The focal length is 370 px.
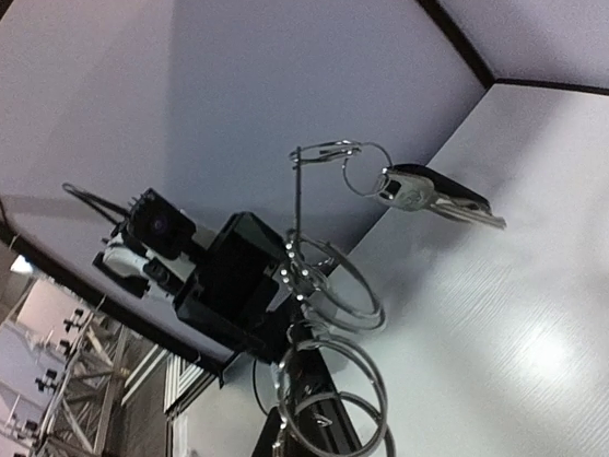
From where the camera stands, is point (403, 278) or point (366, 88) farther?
point (366, 88)

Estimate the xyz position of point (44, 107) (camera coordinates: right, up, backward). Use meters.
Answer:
(-0.532, 0.250, -0.611)

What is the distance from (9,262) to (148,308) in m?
4.750

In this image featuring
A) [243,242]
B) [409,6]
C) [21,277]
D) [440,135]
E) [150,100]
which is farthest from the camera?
[21,277]

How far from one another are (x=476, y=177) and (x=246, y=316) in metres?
0.537

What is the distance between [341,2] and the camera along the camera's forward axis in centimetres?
68.7

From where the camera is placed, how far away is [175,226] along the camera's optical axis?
26.8cm

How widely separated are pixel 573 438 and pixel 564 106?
1.835 ft

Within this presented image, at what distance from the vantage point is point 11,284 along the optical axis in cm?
402.9

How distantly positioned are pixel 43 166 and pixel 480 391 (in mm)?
881

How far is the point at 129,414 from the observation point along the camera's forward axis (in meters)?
3.371

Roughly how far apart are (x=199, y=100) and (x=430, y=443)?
708 mm

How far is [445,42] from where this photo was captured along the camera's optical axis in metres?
0.769

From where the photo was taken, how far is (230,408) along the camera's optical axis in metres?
0.792

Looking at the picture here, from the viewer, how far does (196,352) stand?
897mm

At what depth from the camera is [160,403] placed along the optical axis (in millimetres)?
2974

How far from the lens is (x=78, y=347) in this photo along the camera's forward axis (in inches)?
148.63

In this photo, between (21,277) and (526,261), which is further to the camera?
(21,277)

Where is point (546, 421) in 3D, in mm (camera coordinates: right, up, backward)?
(269, -212, -317)

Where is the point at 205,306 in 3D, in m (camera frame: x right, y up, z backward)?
(-0.078, -0.061, -0.283)

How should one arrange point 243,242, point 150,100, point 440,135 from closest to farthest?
1. point 243,242
2. point 150,100
3. point 440,135

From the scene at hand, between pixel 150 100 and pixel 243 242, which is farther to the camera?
pixel 150 100

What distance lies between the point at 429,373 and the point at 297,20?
685 millimetres
